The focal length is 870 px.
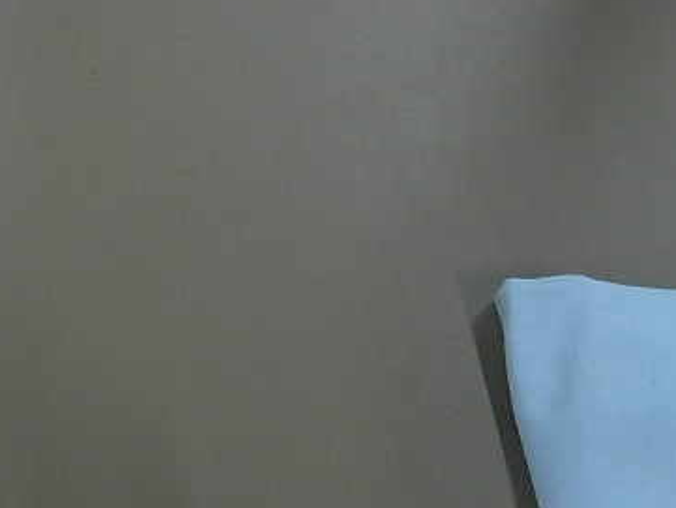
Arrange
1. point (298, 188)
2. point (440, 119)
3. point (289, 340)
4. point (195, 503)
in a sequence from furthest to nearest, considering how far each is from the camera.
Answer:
1. point (440, 119)
2. point (298, 188)
3. point (289, 340)
4. point (195, 503)

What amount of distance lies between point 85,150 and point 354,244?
10.1cm

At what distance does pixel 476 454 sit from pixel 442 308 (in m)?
0.05

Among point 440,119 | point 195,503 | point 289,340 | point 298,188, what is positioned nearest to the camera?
point 195,503

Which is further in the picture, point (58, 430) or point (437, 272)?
point (437, 272)

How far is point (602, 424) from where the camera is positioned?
28.7 centimetres

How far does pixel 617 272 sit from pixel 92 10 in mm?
216

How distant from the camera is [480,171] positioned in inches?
12.82

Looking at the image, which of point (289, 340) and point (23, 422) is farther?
point (289, 340)

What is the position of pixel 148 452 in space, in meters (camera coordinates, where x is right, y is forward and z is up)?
(-0.058, 0.261, -0.061)

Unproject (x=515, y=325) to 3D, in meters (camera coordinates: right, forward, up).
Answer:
(0.059, 0.297, -0.024)

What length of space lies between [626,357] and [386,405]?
0.08m

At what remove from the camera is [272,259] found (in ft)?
0.97

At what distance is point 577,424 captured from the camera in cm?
28.5

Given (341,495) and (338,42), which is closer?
(341,495)

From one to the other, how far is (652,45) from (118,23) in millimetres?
209

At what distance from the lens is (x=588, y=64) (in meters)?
0.35

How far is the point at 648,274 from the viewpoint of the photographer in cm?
31.8

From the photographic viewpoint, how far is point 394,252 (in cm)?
30.5

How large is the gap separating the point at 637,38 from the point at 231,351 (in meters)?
0.21

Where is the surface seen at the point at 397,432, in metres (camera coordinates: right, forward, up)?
(0.019, 0.277, -0.057)

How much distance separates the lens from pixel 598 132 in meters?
0.34

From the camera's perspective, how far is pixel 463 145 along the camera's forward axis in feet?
1.08
